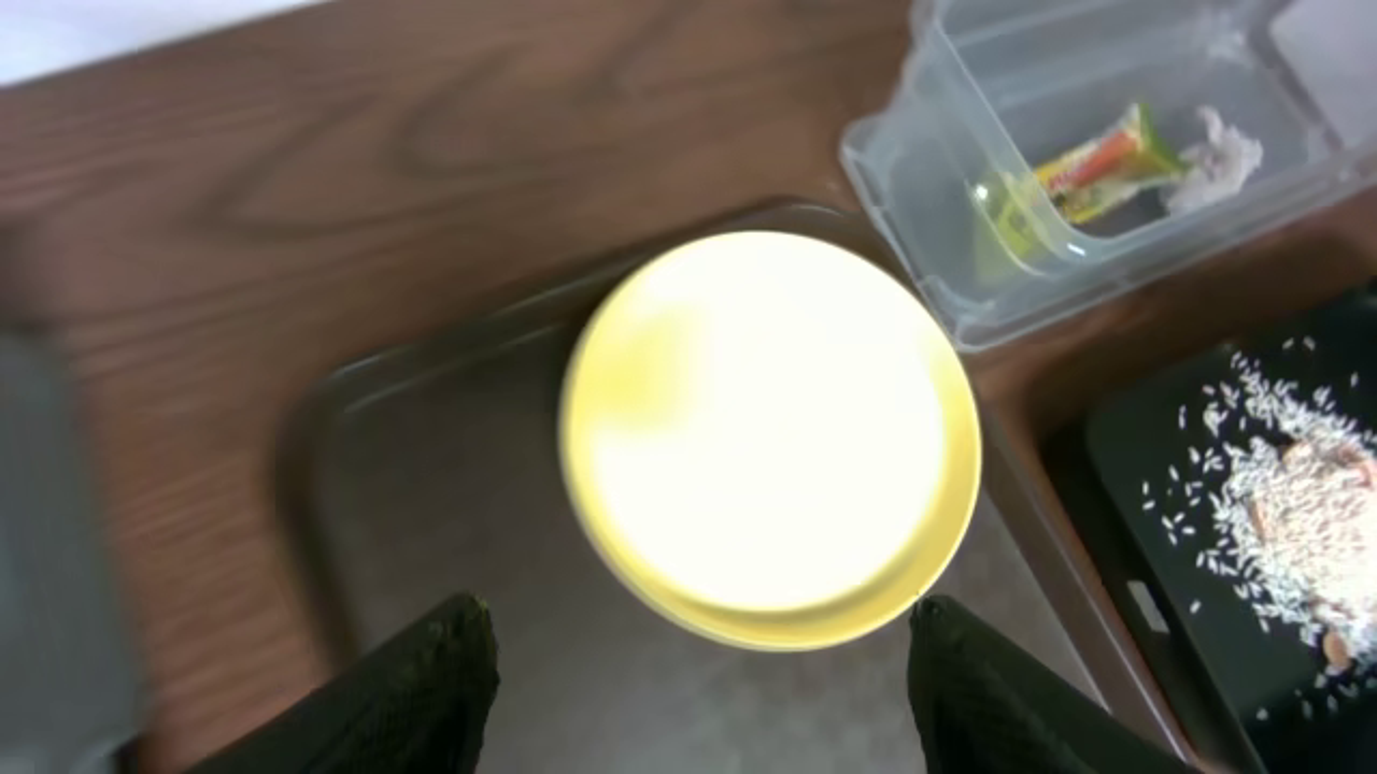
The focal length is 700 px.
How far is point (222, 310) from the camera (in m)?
0.309
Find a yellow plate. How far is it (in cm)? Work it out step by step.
Pixel: (771, 431)
Edges: (560, 440), (977, 440)
Span in pixels = 977 − 560 = 417 px
Actual span ≈ 19.1 cm
Depth = focal length × actual span ÷ span in pixels = 700 × 19.1 ÷ 417 = 32.1 cm
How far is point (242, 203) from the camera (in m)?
0.325
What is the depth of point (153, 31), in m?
0.338
